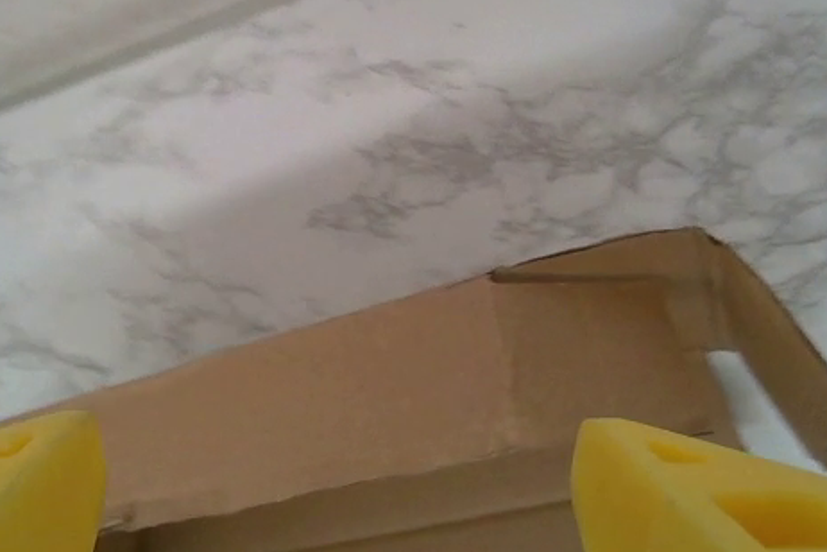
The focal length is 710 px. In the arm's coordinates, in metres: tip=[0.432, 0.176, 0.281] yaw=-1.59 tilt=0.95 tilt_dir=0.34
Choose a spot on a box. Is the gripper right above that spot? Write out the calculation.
Box: pixel (373, 454)
Going straight down, the gripper lands at: (606, 487)
Error right in the image ≈ -0.036 m
Error up in the image ≈ 0.005 m
Image right, in the arm's axes = (cos(yaw), sin(yaw)) = (cos(-1.59), sin(-1.59)) = (-0.019, -1.000)
Image up, in the arm's axes = (-sin(yaw), cos(yaw)) = (1.000, -0.019)
Move = error right × image right + error up × image up = -0.036 × (-0.019, -1.000) + 0.005 × (1.000, -0.019) = (0.006, 0.036) m
Goal = tip + move = (0.432, 0.176) + (0.006, 0.036) = (0.438, 0.212) m
Length of the move = √(0.006² + 0.036²) = 0.036 m
Lined up (within 0.02 m)? 0.036 ≥ 0.02, so no
